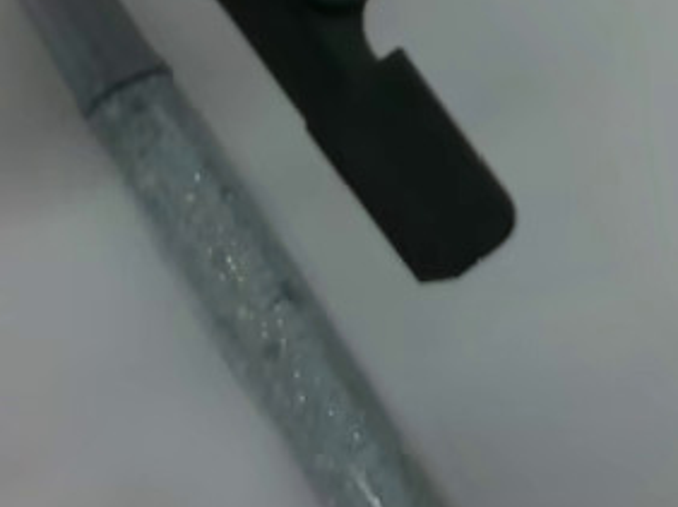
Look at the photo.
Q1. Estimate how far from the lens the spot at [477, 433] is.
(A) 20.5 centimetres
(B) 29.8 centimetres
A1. A

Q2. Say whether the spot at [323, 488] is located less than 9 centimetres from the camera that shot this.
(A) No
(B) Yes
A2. A

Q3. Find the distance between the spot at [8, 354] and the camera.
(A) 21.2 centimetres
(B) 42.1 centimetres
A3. A

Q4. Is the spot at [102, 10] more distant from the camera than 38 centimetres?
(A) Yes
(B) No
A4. B

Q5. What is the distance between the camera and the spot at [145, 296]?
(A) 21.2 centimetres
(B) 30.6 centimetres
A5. A

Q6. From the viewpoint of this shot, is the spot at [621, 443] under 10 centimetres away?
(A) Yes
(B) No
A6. B

